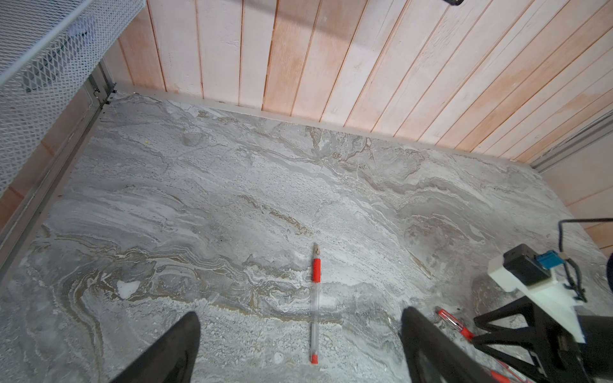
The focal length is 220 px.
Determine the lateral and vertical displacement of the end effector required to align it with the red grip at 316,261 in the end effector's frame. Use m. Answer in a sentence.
The alignment correction needed for the red grip at 316,261 in gripper coordinates is 0.021 m right and 0.122 m down.

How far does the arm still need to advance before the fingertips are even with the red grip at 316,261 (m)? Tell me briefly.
About 0.165 m along the axis.

